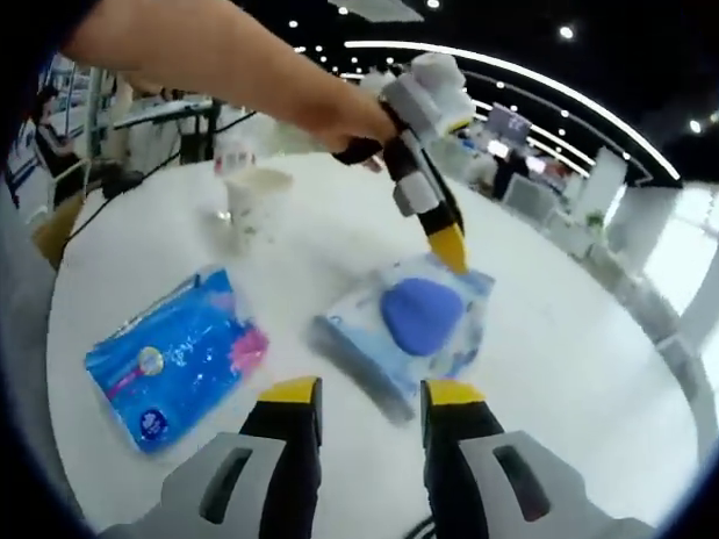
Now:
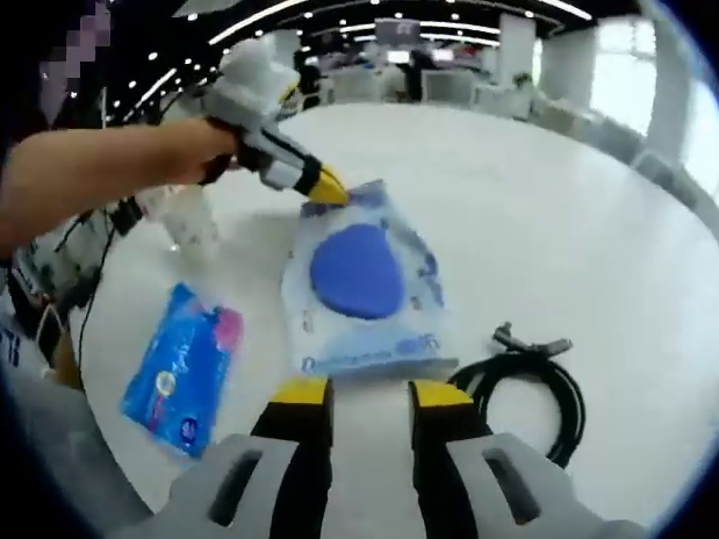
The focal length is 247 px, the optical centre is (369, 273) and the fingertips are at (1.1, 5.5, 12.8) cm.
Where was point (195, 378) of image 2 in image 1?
[187, 377]
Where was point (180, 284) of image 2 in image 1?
[222, 268]
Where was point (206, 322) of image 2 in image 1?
[228, 328]
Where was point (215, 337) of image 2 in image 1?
[231, 347]
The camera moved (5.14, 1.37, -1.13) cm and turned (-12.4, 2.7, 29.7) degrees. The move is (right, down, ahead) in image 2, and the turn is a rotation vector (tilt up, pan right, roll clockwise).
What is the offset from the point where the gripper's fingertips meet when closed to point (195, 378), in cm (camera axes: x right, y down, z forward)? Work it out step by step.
Same point in image 1: (187, 377)
Lens distortion: too large to triangulate
Depth ≈ 14.1 cm
Right of the camera ≈ -13.3 cm
Down from the camera ≈ 8.0 cm
Offset = (right, down, depth) − fingertips = (-13.3, 8.0, 14.1) − (1.1, 5.5, 12.8) = (-14.4, 2.5, 1.3) cm
Is that point where the fingertips would close? no
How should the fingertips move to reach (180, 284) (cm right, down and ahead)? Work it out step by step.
Same point in image 1: (222, 268)
Lens distortion: too large to triangulate
Depth ≈ 16.9 cm
Right of the camera ≈ -16.5 cm
Down from the camera ≈ 0.9 cm
Offset = (right, down, depth) − fingertips = (-16.5, 0.9, 16.9) − (1.1, 5.5, 12.8) = (-17.6, -4.6, 4.1) cm
Is that point where the fingertips would close? no
